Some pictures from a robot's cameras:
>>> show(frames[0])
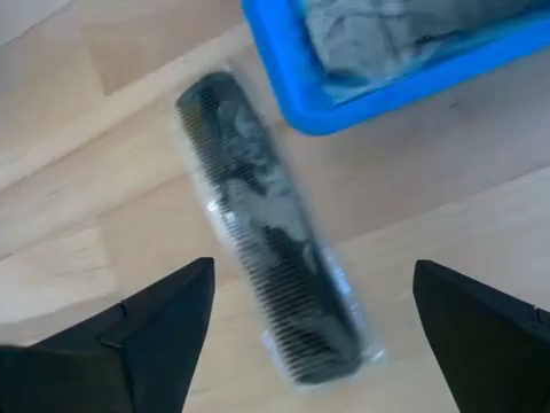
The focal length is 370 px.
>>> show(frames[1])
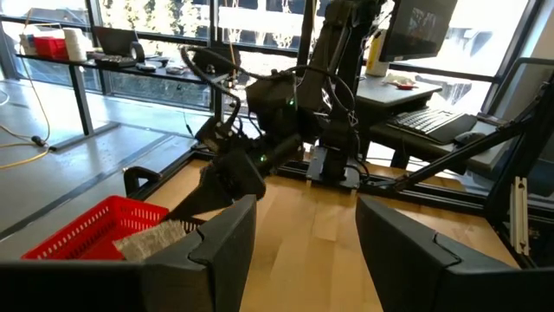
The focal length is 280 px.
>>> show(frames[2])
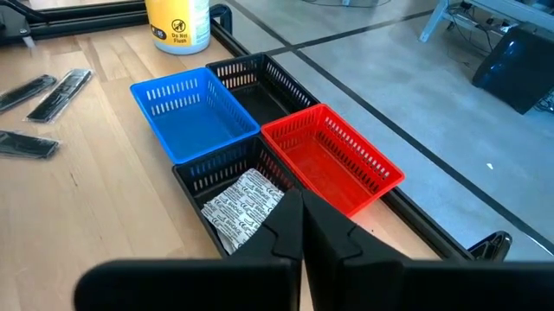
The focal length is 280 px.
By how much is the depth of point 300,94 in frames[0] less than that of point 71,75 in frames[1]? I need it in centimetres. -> 227.5 cm.
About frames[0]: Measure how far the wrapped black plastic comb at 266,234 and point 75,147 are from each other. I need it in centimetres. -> 9.6 cm.
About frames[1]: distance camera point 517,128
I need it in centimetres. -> 53.8 cm.
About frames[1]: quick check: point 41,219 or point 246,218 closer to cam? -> Point 246,218.
